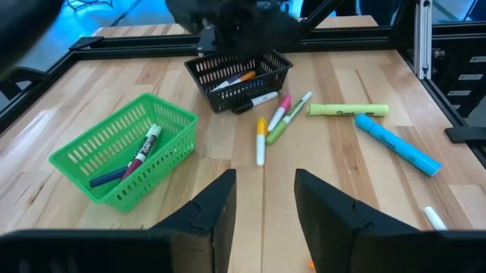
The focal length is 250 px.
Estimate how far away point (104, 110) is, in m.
0.440
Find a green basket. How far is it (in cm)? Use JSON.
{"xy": [99, 164], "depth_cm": 33.8}
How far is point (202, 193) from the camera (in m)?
0.079
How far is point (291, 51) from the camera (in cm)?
52.9
